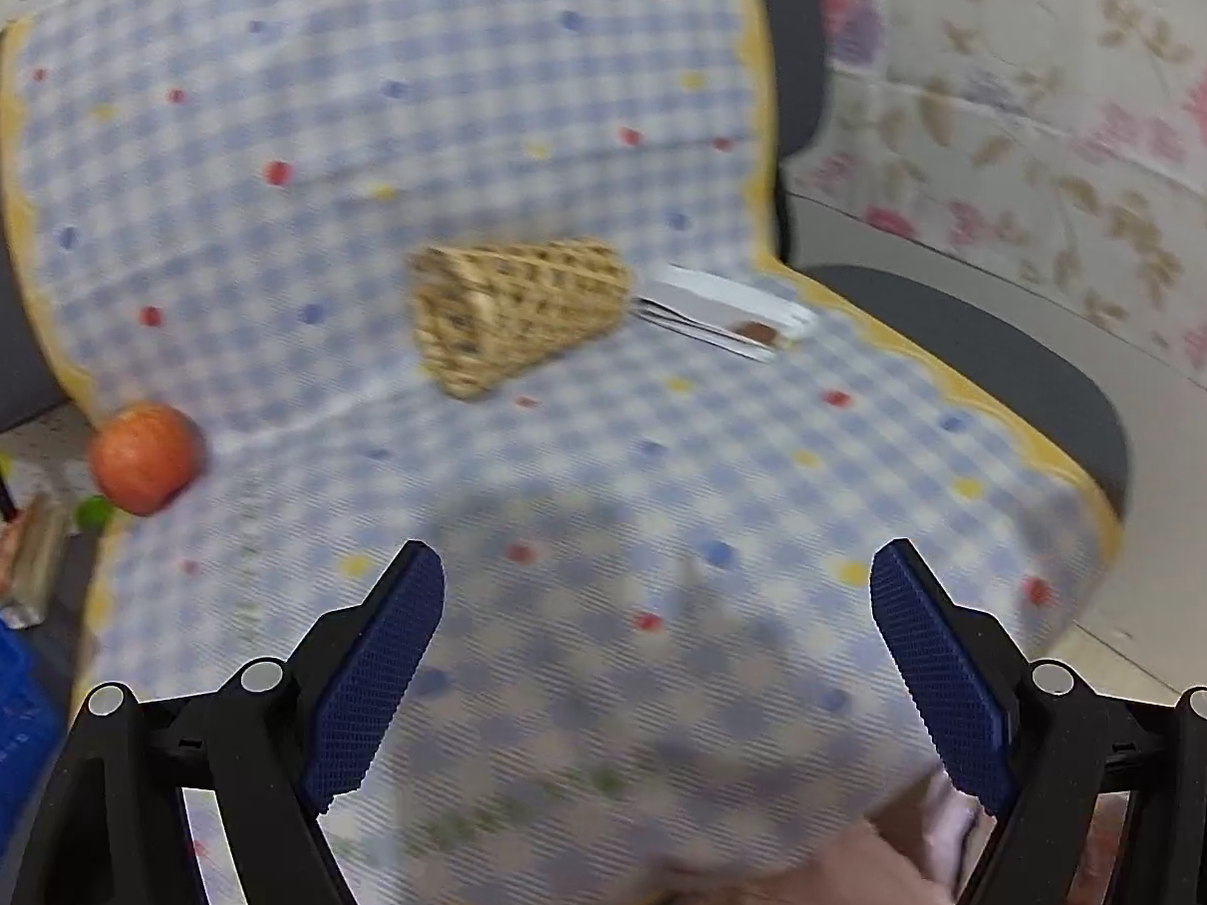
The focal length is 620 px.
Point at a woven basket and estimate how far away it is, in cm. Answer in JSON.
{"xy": [495, 308], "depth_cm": 33.6}
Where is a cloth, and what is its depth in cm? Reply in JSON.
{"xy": [656, 686], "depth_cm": 21.6}
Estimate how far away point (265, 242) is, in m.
0.319
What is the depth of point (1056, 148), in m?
0.486
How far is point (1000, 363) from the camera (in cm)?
37.9
